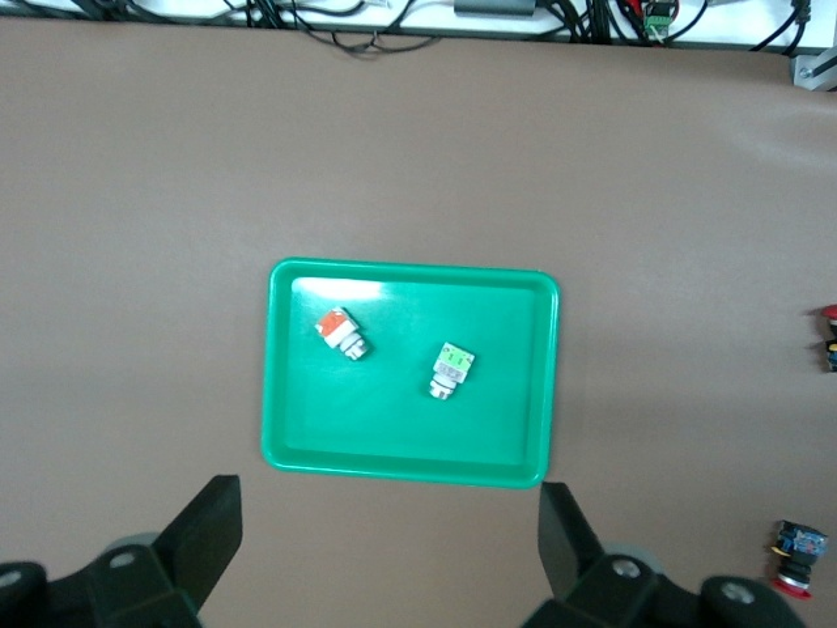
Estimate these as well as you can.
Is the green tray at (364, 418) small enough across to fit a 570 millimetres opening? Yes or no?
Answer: Yes
